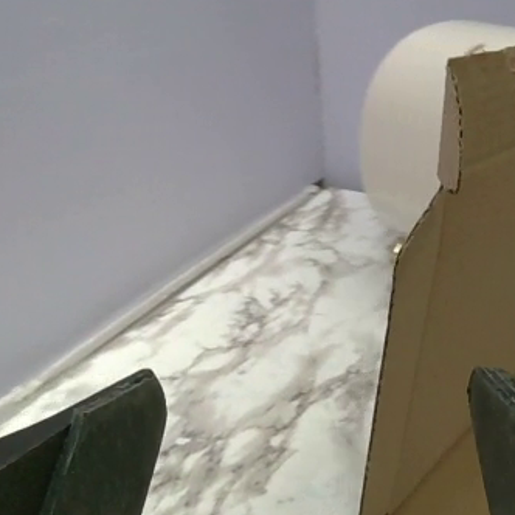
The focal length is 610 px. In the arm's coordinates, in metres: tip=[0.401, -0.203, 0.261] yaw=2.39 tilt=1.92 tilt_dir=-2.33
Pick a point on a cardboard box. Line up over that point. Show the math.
Cardboard box: pixel (503, 256)
Going straight down, the gripper lands: below the picture
Offset right in the picture ≈ 0.064 m
Offset up in the picture ≈ 0.075 m
Picture right, in the arm's axes = (cos(yaw), sin(yaw)) = (cos(2.39), sin(2.39)) = (-0.731, 0.683)
Picture up, in the arm's axes = (-sin(yaw), cos(yaw)) = (-0.683, -0.731)
Move = offset right · picture right + offset up · picture up = 0.064 · (-0.731, 0.683) + 0.075 · (-0.683, -0.731) = (-0.098, -0.011) m
Target = tip + move = (0.401, -0.203) + (-0.098, -0.011) = (0.303, -0.214) m
Distance to move = √((-0.098)² + (-0.011)²) = 0.099 m
Lined up before moving (within 0.02 m)? 0.099 ≥ 0.02, so no
